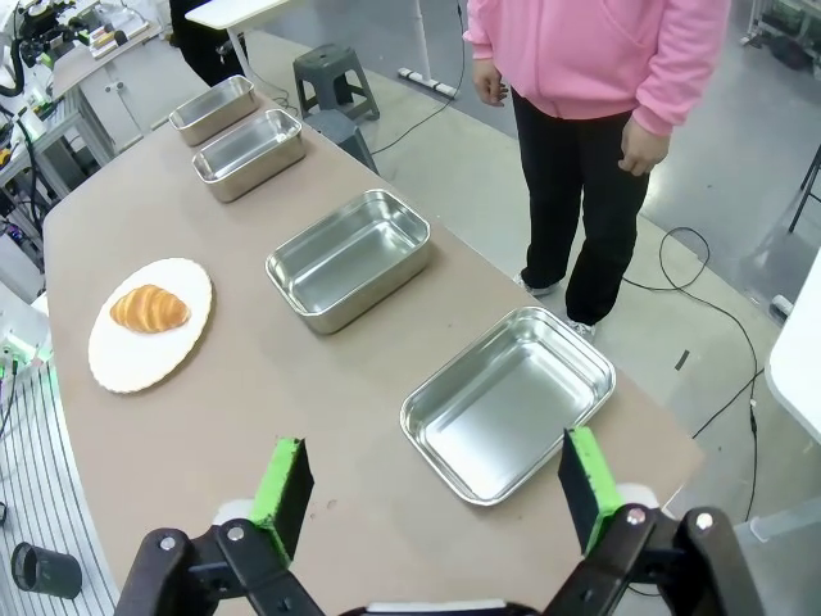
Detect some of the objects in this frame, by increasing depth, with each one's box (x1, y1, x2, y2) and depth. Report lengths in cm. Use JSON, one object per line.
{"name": "metal tray", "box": [402, 307, 616, 506], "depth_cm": 44.9}
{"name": "white plate", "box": [89, 258, 212, 393], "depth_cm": 55.7}
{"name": "croissant", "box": [110, 285, 190, 334], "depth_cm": 55.9}
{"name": "metal tray", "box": [266, 190, 430, 334], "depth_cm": 58.7}
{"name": "metal tray", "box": [192, 109, 305, 203], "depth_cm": 77.3}
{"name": "metal tray", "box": [169, 76, 259, 146], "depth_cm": 82.1}
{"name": "gray plastic stool", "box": [304, 109, 378, 175], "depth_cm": 158.1}
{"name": "gray plastic stool", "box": [294, 44, 380, 119], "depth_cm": 189.7}

